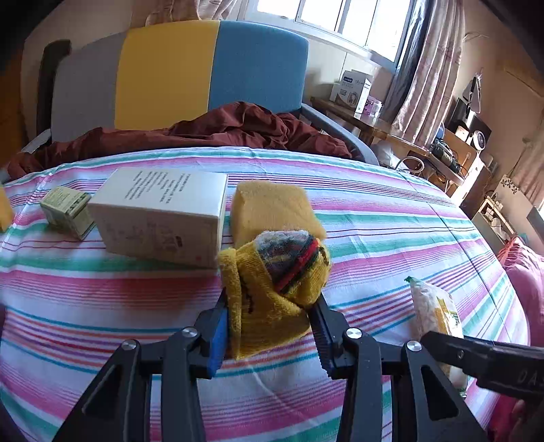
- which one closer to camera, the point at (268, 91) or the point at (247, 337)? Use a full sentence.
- Between the point at (268, 91) and the point at (247, 337), the one more in the foreground is the point at (247, 337).
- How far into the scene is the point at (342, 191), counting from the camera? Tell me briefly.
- The point at (342, 191) sits 26.6 cm from the camera.
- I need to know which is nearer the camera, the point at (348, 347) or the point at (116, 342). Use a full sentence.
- Of the point at (348, 347) and the point at (116, 342), the one in front from the camera's view is the point at (348, 347).
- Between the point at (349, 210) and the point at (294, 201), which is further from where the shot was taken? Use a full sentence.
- Comparing the point at (349, 210) and the point at (294, 201), the more distant object is the point at (349, 210).
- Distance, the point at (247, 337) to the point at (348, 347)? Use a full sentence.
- The vector from the point at (247, 337) to the point at (348, 347) has a length of 5.0 cm.
